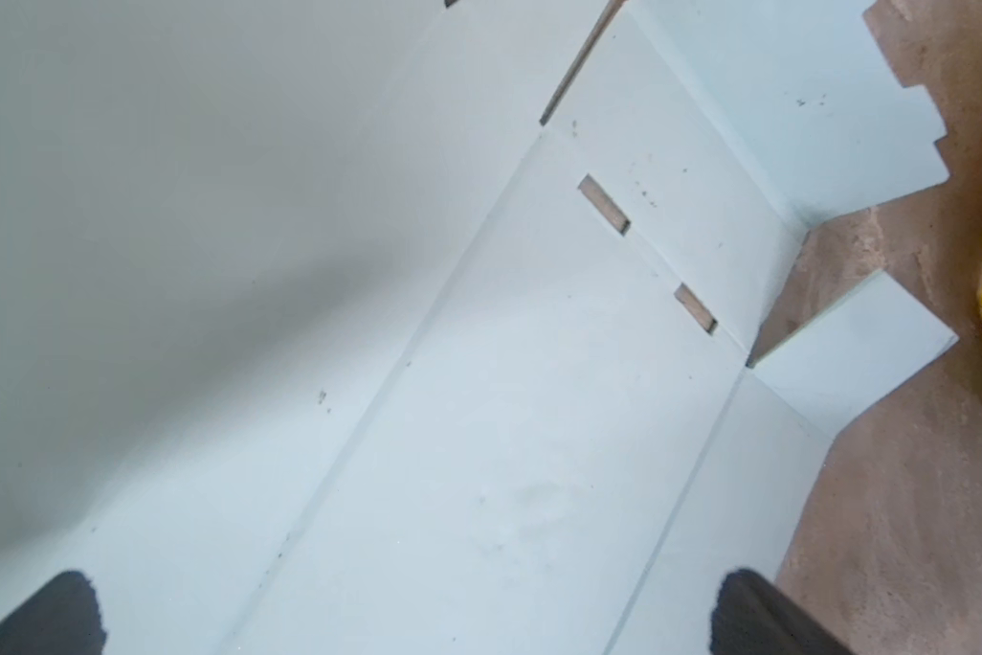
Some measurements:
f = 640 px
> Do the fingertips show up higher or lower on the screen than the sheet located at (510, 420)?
lower
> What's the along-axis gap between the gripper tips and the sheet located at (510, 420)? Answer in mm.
~64 mm
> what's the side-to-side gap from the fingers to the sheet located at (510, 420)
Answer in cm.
right by 3 cm
